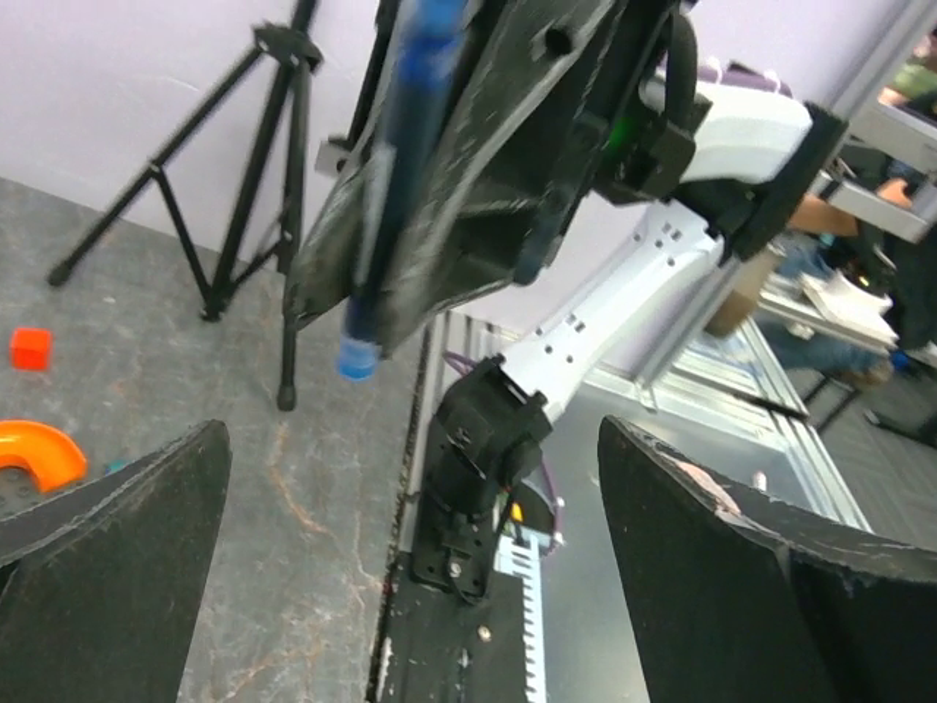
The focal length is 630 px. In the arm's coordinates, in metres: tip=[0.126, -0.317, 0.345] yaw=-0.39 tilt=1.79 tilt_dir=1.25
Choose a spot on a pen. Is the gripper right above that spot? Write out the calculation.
Pen: pixel (397, 147)
Spot straight below the gripper: below the picture
Error right in the picture: about -0.022 m
Error up in the picture: about 0.000 m
Picture right, in the arm's axes = (cos(yaw), sin(yaw)) = (cos(-0.39), sin(-0.39)) = (0.925, -0.380)
Picture up, in the arm's axes = (-sin(yaw), cos(yaw)) = (0.380, 0.925)
Move = error right * picture right + error up * picture up = -0.022 * (0.925, -0.380) + 0.000 * (0.380, 0.925) = (-0.020, 0.008) m
Goal = tip + move = (0.126, -0.317) + (-0.020, 0.008) = (0.106, -0.309) m
Distance to move = sqrt((-0.020)^2 + 0.008^2) = 0.022 m
Lined up (within 0.02 m)? 0.022 >= 0.02, so no
